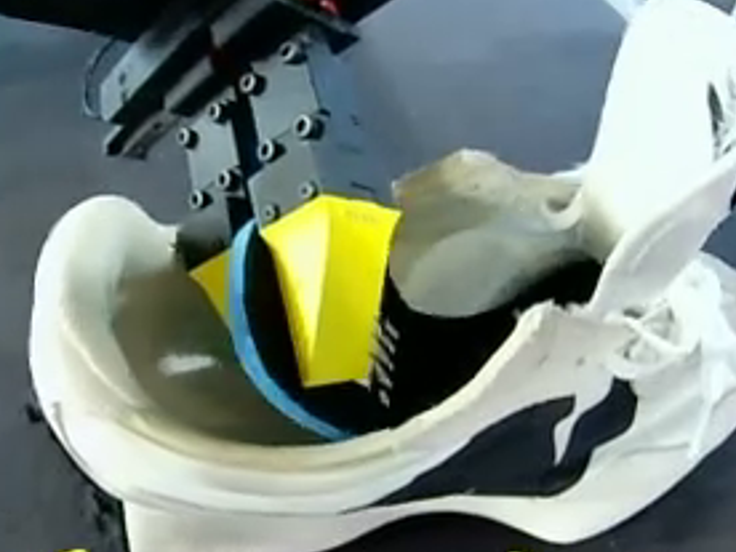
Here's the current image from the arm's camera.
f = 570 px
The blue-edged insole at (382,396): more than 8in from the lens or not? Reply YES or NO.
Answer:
NO
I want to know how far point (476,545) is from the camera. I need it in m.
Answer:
0.190m
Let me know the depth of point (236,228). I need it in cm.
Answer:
14.2cm
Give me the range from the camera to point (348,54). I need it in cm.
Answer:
36.5cm
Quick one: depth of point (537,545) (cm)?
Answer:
19.2cm
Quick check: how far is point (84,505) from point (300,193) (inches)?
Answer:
5.8in
